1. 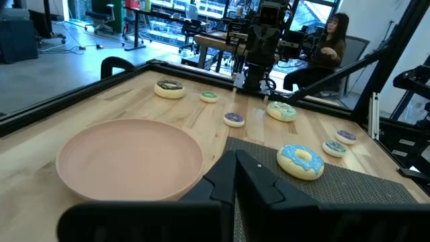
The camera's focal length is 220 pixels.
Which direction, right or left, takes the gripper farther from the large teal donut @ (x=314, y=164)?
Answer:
left
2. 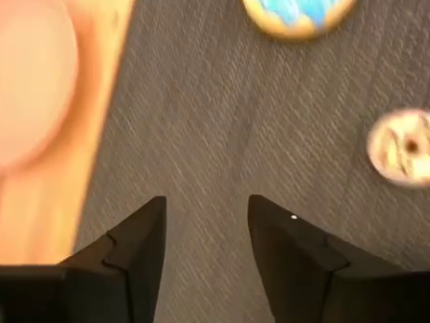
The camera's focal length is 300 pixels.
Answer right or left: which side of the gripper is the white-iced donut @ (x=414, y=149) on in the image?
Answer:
right
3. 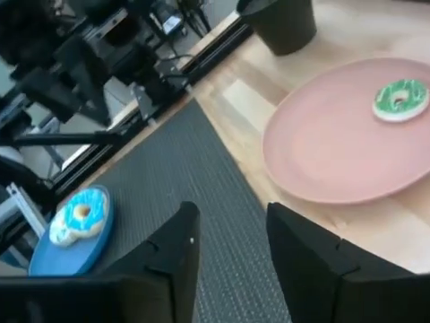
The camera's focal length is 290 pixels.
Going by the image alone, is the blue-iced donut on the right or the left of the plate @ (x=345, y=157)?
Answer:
left
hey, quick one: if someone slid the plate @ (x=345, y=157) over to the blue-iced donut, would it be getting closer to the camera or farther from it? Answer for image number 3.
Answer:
farther
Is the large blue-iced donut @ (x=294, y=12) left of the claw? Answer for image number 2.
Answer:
no
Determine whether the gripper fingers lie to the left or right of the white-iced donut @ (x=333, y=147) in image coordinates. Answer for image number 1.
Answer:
left
